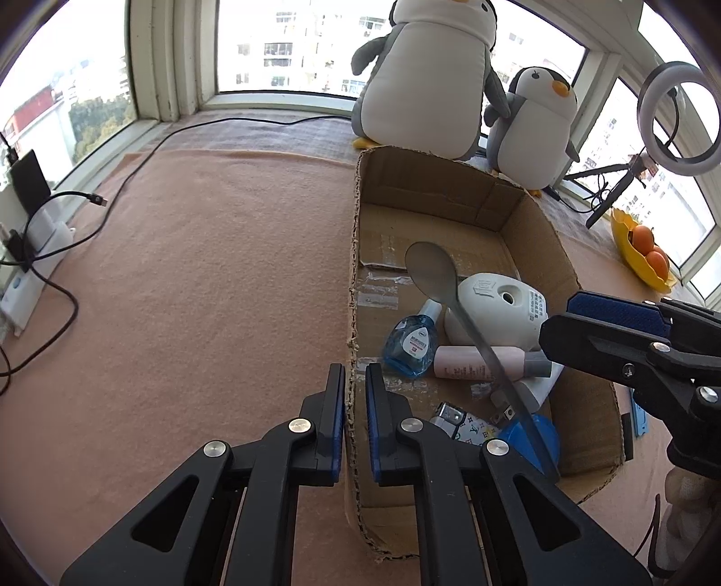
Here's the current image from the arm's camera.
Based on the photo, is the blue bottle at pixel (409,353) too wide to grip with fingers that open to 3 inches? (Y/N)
N
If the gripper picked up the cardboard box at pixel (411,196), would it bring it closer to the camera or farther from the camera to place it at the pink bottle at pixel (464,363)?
closer
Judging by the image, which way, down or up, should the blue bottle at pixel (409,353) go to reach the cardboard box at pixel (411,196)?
up
